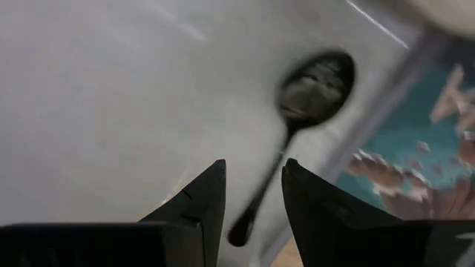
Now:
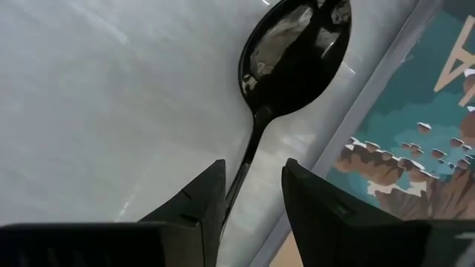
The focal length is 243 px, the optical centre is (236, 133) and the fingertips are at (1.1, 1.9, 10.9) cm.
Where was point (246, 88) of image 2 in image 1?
[282, 107]
